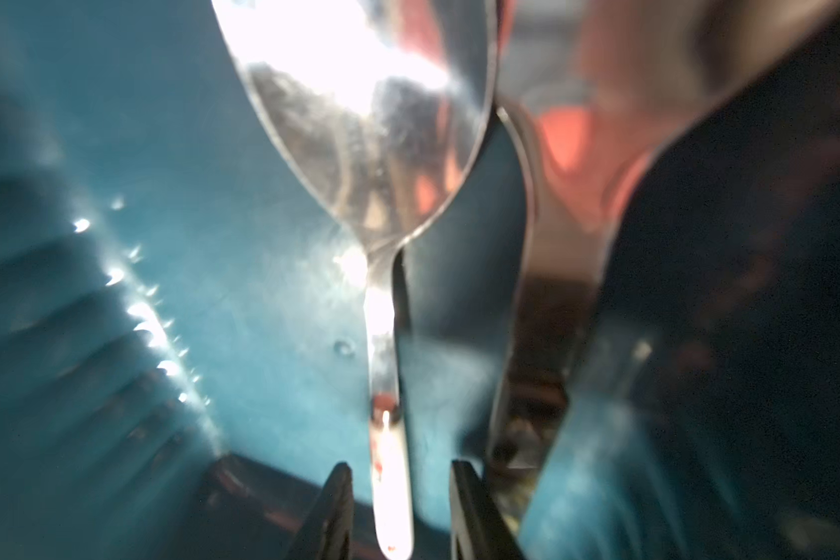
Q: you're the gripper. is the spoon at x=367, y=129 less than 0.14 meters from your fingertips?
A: yep
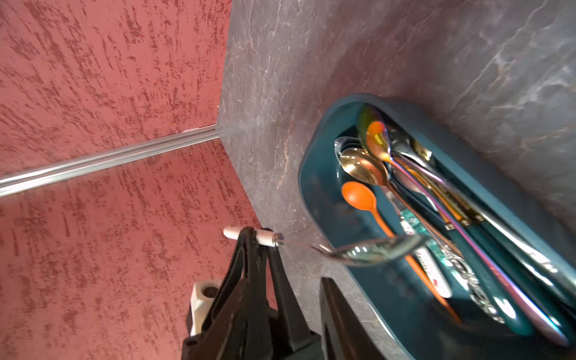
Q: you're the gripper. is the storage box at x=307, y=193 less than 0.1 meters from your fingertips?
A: nope
